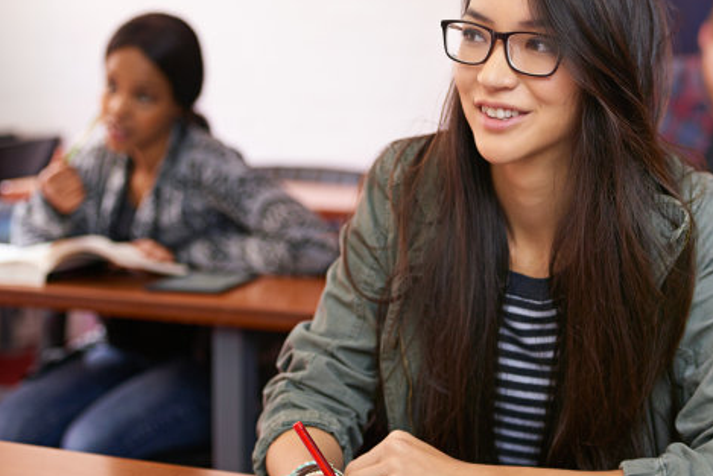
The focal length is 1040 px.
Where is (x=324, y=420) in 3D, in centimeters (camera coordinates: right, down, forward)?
(-4, 23, 133)

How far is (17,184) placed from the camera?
420cm

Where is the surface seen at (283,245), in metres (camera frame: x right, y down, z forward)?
(-0.16, 0.02, 2.30)

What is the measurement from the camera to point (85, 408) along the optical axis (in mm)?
2273

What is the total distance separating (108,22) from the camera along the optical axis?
5974 millimetres

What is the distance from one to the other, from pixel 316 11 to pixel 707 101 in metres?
2.41

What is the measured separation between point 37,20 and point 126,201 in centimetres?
401

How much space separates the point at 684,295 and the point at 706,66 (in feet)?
8.94

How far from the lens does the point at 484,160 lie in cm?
144

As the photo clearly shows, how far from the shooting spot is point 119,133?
2458 mm

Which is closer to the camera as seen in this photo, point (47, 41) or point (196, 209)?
point (196, 209)

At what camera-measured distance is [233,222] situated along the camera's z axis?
2.48 meters

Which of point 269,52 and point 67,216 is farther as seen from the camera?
point 269,52

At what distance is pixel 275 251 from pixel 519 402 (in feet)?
3.27

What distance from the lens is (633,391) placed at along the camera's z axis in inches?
51.7

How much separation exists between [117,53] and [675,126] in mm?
2299

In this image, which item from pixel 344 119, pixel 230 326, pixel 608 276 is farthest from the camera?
pixel 344 119

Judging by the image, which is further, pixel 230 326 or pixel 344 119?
pixel 344 119

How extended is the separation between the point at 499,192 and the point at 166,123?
126 centimetres

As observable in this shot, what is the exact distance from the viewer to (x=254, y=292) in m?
2.16

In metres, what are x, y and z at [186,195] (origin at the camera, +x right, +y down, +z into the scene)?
(-0.40, -0.10, 2.44)

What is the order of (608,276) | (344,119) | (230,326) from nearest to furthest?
(608,276)
(230,326)
(344,119)

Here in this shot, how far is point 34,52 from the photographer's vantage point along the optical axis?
6.18 m
